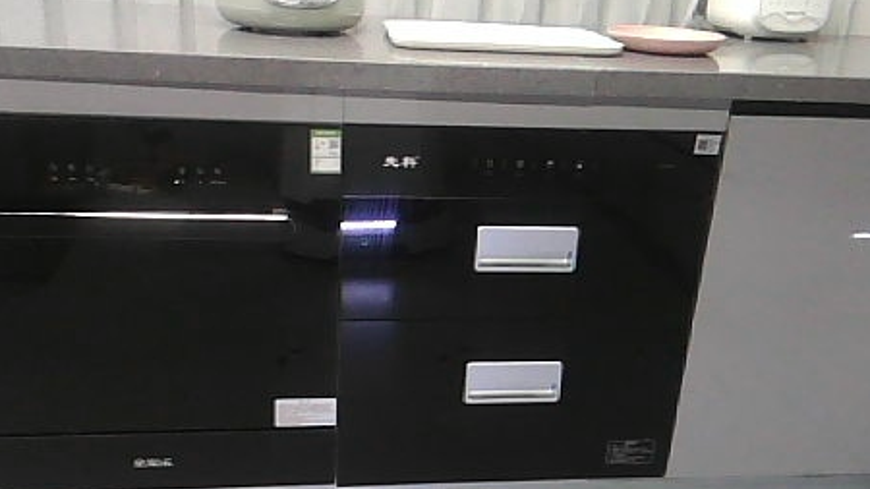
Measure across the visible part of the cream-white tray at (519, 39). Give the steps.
Real size ≈ 38.4 cm
Opposite edges: (385, 33), (620, 45)
Apparent size = √((620 - 385)² + (45 - 33)²) = 235 px
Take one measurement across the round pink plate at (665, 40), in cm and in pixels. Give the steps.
Real size ≈ 17.6 cm
Opposite edges: (611, 36), (719, 44)
Apparent size = √((719 - 611)² + (44 - 36)²) = 108 px
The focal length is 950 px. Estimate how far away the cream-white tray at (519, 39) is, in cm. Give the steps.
Distance from the camera = focal length × real size / apparent size = 950 × 38.4 / 235 = 155.2 cm
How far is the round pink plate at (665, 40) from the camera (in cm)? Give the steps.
Distance from the camera = focal length × real size / apparent size = 950 × 17.6 / 108 = 154.8 cm
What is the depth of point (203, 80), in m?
1.33
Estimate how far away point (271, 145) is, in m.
1.38
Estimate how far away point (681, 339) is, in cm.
162.0
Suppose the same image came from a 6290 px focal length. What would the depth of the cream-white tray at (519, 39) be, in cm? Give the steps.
Distance from the camera = focal length × real size / apparent size = 6290 × 38.4 / 235 = 1027.8 cm
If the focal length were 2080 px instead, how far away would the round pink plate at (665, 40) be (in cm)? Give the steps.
Distance from the camera = focal length × real size / apparent size = 2080 × 17.6 / 108 = 339.0 cm
